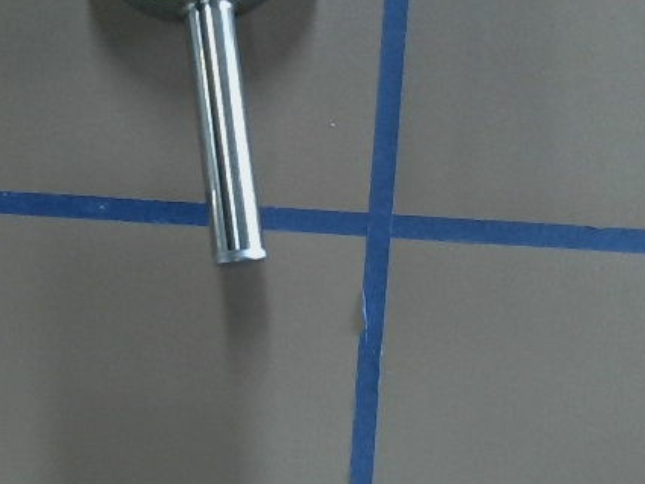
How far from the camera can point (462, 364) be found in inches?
11.65

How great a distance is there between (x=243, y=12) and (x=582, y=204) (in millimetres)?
157

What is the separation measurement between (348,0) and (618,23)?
11.0 centimetres

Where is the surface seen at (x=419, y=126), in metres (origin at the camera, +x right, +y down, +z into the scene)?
(0.040, -0.048, 0.295)

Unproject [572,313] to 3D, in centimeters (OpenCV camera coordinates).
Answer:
(10.3, 3.0, 29.6)

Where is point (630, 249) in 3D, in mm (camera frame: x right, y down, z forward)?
(126, 3, 296)

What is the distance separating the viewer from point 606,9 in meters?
0.295

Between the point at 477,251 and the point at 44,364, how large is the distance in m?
0.190

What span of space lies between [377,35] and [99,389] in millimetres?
190

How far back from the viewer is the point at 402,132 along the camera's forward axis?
0.295 m

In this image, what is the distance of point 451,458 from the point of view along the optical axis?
29.6 centimetres

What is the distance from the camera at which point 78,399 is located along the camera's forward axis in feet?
0.970

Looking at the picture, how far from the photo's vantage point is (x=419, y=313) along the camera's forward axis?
29.6 centimetres

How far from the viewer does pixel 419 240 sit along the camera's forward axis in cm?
29.6

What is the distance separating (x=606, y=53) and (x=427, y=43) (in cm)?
7.2

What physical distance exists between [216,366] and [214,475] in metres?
0.047

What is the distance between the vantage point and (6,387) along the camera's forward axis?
0.295 meters

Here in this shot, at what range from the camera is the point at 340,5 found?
0.295 m
